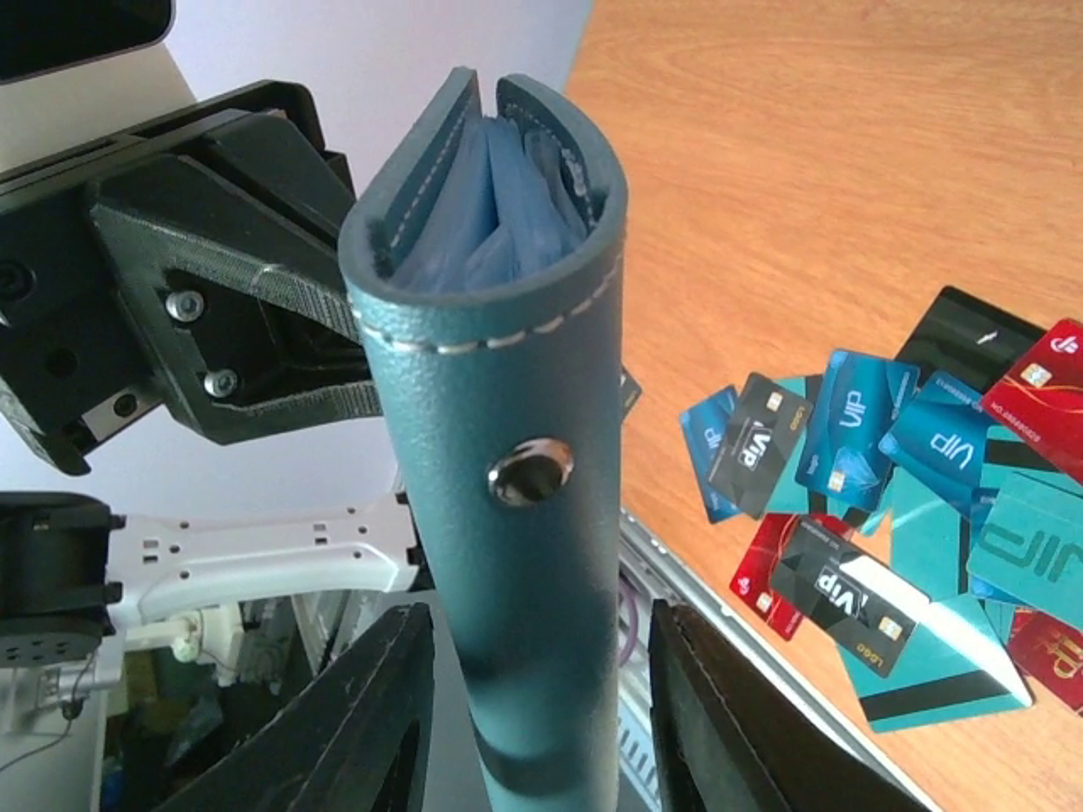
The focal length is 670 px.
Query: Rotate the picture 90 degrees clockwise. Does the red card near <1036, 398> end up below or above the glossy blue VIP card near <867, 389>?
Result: Below
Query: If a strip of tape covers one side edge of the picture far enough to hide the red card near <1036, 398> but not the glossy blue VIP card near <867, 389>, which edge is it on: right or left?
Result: Right
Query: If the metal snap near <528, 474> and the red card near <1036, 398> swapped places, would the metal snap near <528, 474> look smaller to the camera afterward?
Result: Yes
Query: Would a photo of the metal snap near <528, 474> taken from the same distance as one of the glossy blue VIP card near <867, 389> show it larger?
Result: No
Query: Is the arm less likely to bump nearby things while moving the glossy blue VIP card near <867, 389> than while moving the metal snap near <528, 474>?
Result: No
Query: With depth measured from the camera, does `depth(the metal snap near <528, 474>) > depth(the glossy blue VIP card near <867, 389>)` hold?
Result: No
